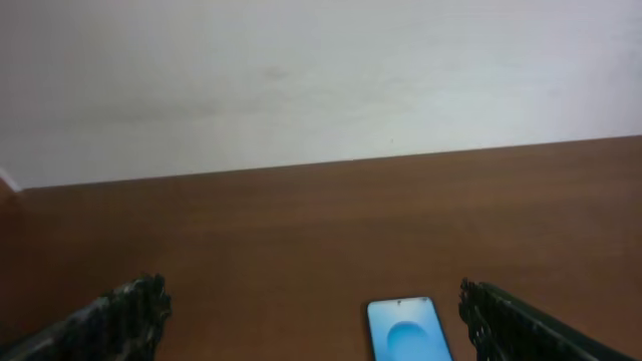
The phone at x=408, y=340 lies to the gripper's right.
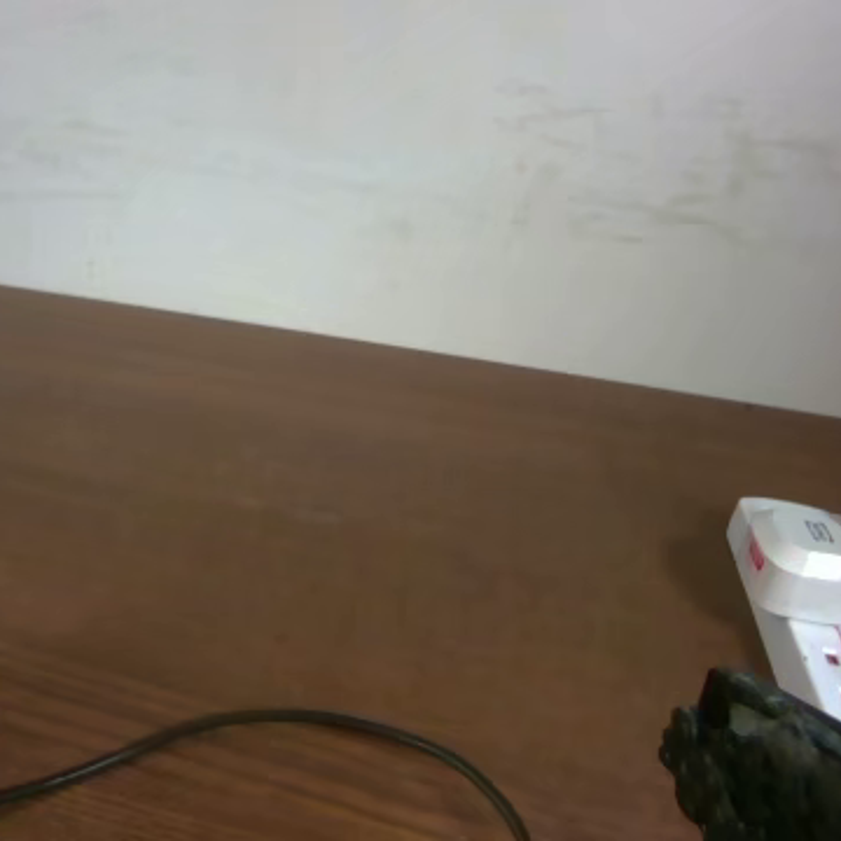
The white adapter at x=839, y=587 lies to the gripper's right.
